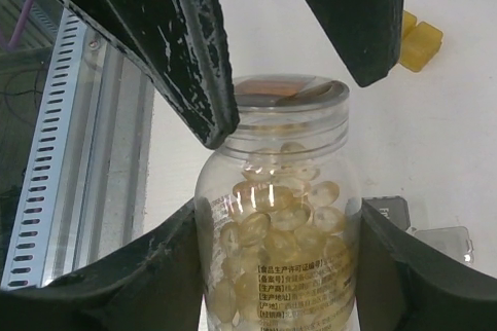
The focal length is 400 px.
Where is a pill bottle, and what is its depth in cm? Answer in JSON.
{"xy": [277, 199], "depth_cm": 10.0}
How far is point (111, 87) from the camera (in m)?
0.42
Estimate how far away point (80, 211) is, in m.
0.37
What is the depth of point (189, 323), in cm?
11.3
